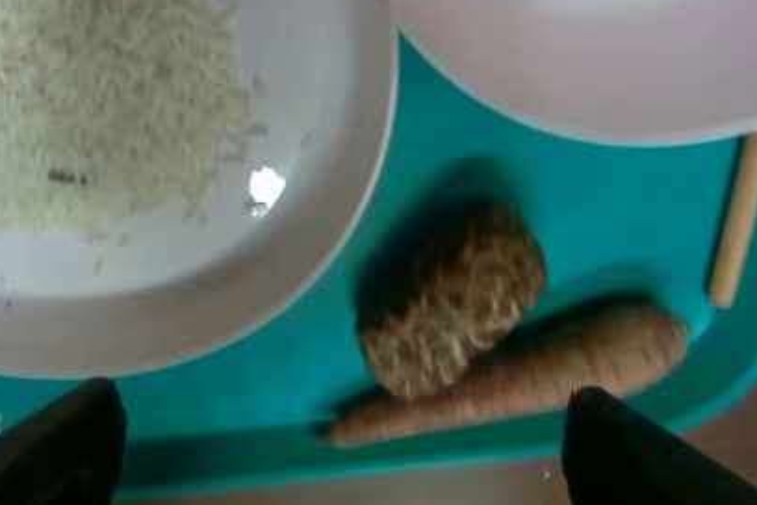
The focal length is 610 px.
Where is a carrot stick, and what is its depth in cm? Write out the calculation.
Position in the image: (513, 381)
Edge pixels: (331, 421), (685, 335)
Size in the image = sqrt((685 - 331)^2 + (421 - 335)^2) = 364 px
Physical size: about 12.0 cm
Distance from the camera = focal length * physical size / size in the image = 610 * 12.0 / 364 = 20.1 cm
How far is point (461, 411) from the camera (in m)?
0.195
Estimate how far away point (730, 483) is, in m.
0.063
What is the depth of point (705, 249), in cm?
18.5
